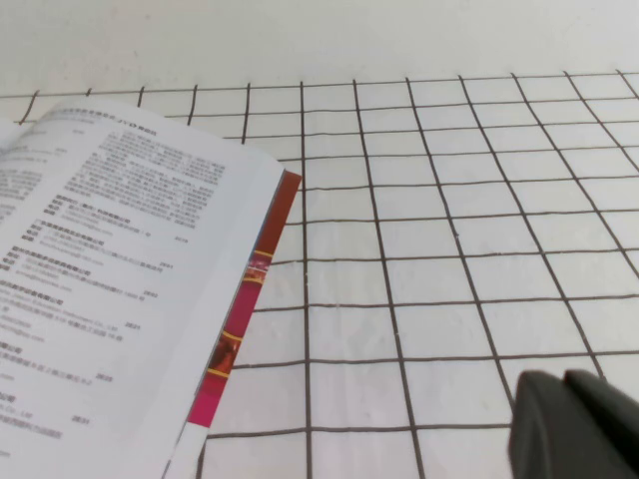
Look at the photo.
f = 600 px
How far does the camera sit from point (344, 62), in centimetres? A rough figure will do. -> 55
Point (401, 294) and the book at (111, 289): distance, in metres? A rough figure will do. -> 0.16
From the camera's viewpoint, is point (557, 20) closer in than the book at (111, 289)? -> no
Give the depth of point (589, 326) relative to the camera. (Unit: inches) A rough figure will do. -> 13
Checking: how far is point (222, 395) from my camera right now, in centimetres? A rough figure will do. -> 30
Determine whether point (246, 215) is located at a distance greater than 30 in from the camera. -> no
